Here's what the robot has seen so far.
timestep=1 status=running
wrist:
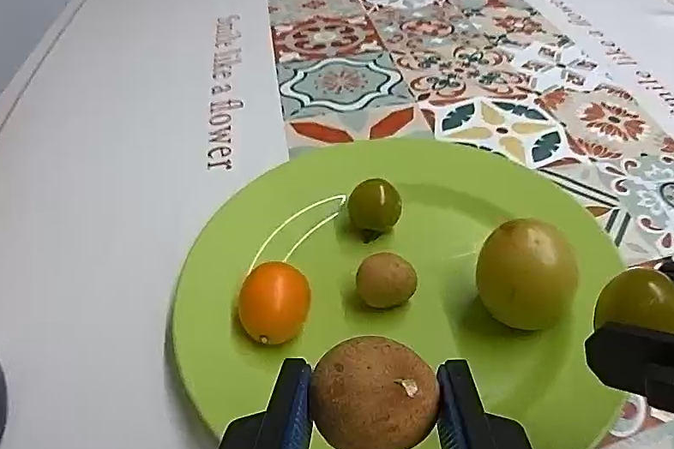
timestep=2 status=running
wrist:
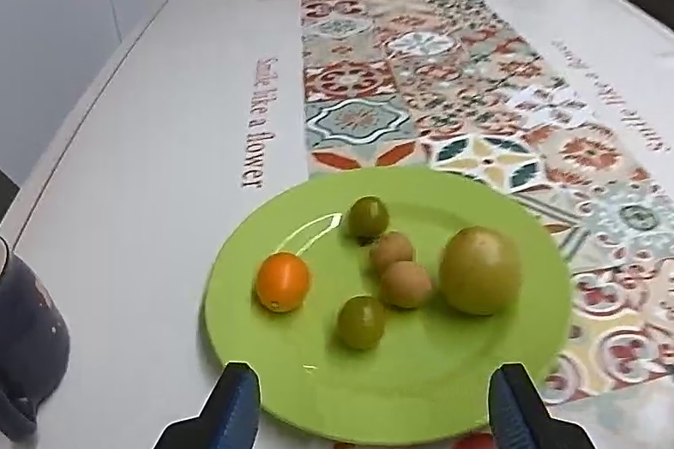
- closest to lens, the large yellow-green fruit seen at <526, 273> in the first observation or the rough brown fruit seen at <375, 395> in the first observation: rough brown fruit
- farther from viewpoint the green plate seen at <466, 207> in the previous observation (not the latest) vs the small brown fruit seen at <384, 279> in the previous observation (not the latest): green plate
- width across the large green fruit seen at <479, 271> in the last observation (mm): 47
